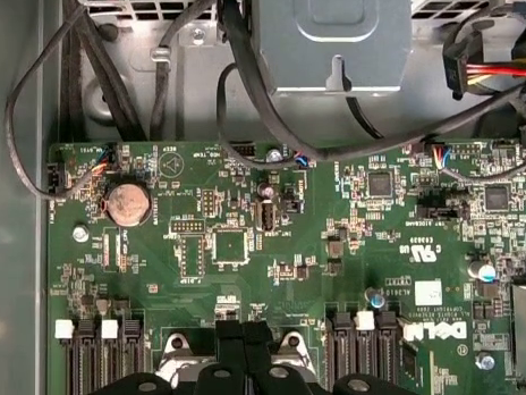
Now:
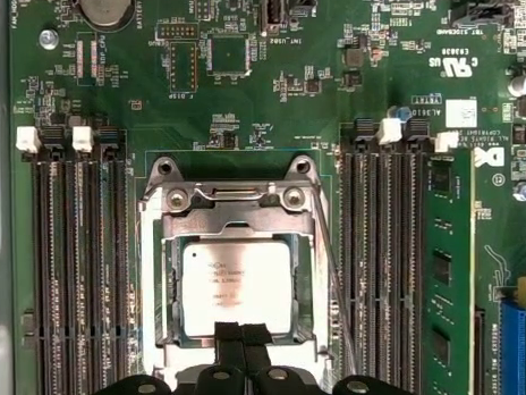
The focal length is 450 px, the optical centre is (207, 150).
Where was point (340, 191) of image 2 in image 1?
[326, 362]
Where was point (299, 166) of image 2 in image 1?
[291, 340]
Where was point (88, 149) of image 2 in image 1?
[114, 336]
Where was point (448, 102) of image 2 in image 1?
[416, 283]
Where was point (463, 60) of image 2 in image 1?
[428, 247]
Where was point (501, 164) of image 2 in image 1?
[464, 336]
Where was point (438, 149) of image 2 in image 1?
[405, 336]
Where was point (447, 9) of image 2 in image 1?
[413, 204]
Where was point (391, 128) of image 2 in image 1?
[366, 320]
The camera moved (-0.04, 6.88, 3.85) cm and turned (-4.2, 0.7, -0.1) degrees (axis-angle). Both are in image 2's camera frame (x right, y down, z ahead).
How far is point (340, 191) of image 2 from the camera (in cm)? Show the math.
Same point in image 1: (326, 362)
Lens distortion: small
Corrected for the turn = (326, 362) rotated by (4.2, -0.7, 0.1) degrees = (316, 323)
Shift in y = 323 - 191 = 132 px
Pixels from centre = 323 - 150 = 173 px
Depth = (focal length * move down - pixels from centre * move ahead) / shift = (450 * 6.88 - 173 * 3.85) / 132 = (3096 - 666.05) / 132 = 2429.95 / 132 = 18.4 cm
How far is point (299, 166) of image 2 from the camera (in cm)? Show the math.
Same point in image 1: (291, 340)
Lens distortion: small
Corrected for the turn = (291, 340) rotated by (4.2, -0.7, 0.1) degrees = (283, 302)
Shift in y = 302 - 166 = 136 px
Pixels from centre = 302 - 150 = 152 px
Depth = (focal length * move down - pixels from centre * move ahead) / shift = (450 * 6.88 - 152 * 3.85) / 136 = (3096 - 585.2) / 136 = 2510.8 / 136 = 18.5 cm
